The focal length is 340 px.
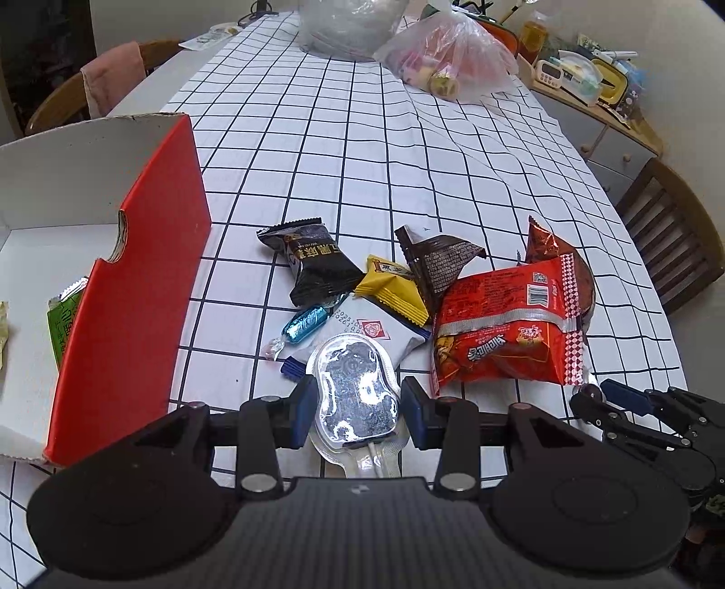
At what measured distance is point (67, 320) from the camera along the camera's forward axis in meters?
0.17

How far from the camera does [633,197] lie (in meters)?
0.79

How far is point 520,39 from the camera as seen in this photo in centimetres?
59.9

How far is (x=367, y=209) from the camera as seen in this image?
0.975ft

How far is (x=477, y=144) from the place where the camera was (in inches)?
15.81

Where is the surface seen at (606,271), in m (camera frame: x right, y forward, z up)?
(0.283, 0.308, 0.034)

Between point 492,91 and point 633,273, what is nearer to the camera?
point 633,273

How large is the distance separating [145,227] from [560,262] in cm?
25.3

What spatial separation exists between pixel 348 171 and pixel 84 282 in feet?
0.86

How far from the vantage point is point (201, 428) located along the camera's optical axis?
0.07m

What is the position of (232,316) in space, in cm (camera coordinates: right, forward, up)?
(-8.7, 22.3, -1.1)

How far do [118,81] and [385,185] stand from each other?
2.209ft

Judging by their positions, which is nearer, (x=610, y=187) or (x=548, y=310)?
(x=548, y=310)

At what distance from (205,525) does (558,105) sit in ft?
3.06

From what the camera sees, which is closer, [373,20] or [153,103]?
[153,103]

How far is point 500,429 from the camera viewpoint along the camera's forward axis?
0.09m

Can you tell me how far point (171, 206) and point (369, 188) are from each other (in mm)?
191

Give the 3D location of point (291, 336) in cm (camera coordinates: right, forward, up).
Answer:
(-4.2, 21.1, -2.2)

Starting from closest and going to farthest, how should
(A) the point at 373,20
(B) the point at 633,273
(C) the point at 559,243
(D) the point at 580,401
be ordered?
(D) the point at 580,401 → (C) the point at 559,243 → (B) the point at 633,273 → (A) the point at 373,20

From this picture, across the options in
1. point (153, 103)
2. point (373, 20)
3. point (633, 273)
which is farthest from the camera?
point (373, 20)

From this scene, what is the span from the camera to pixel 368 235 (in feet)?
0.92

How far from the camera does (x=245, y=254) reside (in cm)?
25.1

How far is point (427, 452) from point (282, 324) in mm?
127
